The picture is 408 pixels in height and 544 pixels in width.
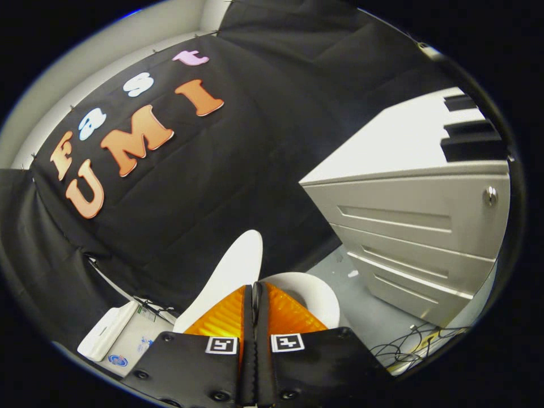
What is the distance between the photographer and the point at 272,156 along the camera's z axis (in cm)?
95.5

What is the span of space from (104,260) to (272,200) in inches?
49.09

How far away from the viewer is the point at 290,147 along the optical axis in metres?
0.974

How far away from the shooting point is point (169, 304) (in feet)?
3.393

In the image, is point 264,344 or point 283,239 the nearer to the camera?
point 264,344

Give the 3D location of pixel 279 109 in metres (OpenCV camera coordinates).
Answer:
(0.052, -0.614, 0.922)

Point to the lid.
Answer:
(232, 272)

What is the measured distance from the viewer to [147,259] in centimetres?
89.2

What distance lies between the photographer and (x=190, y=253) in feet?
3.069

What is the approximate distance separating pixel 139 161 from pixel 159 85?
0.549 m

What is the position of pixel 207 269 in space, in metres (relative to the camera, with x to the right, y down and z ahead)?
(-0.378, 0.443, 0.985)

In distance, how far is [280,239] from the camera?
1.050 meters

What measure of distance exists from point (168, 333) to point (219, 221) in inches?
35.80

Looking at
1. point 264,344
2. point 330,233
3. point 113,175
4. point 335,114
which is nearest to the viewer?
point 264,344

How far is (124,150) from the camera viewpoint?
28.48 inches

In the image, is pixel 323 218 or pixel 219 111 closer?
pixel 219 111

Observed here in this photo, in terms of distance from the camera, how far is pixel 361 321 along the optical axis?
1.846 feet

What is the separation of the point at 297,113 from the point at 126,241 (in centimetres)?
133.3
